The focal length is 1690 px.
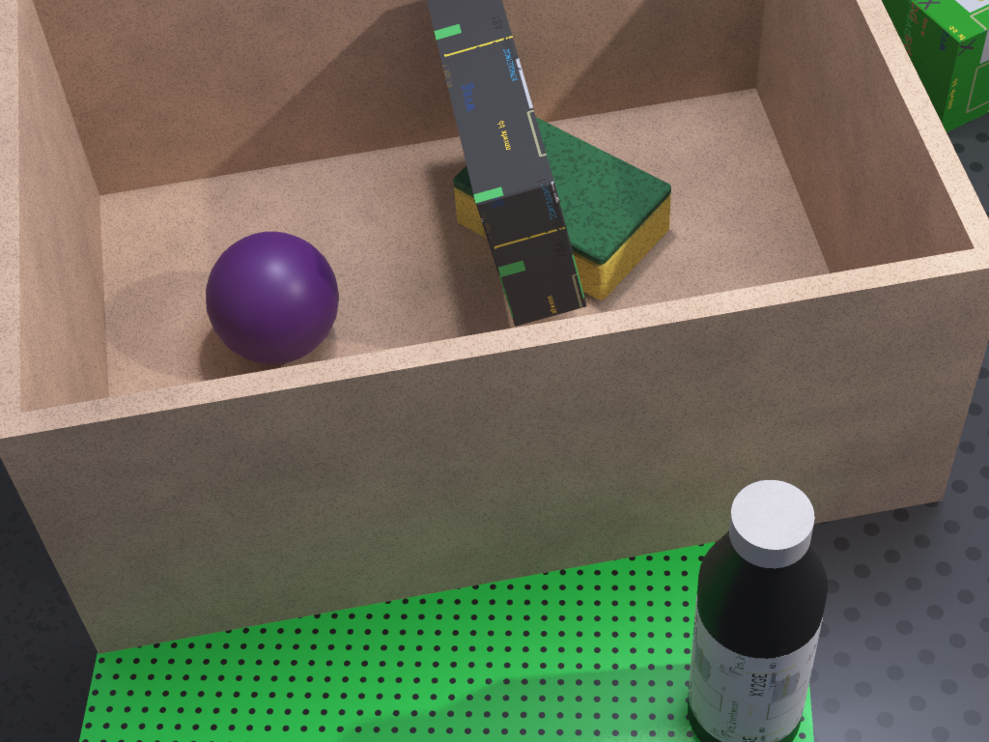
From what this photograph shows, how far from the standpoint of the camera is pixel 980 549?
2.565ft

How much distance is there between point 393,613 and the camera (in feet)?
2.549

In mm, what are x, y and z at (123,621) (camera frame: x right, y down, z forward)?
(-166, 112, 754)

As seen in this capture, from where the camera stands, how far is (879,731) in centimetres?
72.9

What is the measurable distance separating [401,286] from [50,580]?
1.103 m

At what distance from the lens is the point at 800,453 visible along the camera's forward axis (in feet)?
2.443

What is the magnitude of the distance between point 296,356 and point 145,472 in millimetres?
181

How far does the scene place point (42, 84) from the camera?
820 millimetres

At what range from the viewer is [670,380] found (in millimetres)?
684

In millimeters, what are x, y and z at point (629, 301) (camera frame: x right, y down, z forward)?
(70, -36, 879)

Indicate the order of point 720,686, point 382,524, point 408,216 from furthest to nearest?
point 408,216 > point 382,524 > point 720,686

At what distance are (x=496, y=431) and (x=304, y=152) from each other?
0.315m

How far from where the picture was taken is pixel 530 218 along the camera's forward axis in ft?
2.529

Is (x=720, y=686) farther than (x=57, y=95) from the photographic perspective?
No

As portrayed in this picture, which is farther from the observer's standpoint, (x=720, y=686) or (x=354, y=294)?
(x=354, y=294)

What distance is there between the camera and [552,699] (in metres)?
0.747

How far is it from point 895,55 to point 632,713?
311 millimetres
